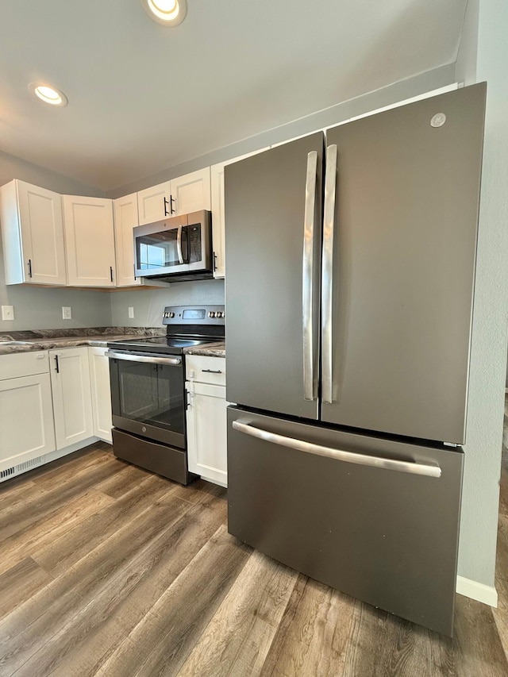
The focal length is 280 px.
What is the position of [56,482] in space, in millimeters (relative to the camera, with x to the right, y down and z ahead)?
(-1330, 974, 1879)

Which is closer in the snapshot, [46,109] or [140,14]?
[140,14]

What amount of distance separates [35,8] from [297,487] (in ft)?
7.39

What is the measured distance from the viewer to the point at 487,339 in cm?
100

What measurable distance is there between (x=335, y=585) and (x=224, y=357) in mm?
1082

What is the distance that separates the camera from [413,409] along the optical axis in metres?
0.89

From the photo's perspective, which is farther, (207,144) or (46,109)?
(207,144)

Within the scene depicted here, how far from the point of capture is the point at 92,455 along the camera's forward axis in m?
2.26

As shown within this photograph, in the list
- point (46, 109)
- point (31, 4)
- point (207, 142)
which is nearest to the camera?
point (31, 4)

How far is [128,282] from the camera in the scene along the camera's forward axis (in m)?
2.43

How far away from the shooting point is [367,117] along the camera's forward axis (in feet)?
2.94

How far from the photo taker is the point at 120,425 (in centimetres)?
207

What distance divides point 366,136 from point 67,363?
2305 millimetres

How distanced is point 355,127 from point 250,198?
16.9 inches

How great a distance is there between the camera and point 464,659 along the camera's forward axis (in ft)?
2.97

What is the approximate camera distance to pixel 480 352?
3.30 feet

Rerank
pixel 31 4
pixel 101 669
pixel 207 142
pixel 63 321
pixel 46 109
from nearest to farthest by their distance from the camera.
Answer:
pixel 101 669 → pixel 31 4 → pixel 46 109 → pixel 207 142 → pixel 63 321

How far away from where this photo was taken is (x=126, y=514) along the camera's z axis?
5.16ft

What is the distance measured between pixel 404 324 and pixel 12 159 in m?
3.14

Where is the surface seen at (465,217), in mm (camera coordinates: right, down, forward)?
(608, -349, 801)

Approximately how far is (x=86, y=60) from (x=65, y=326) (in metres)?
2.04

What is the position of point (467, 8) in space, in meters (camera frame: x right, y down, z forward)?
(0.91, -1.40, 1.18)

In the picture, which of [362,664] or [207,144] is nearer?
[362,664]
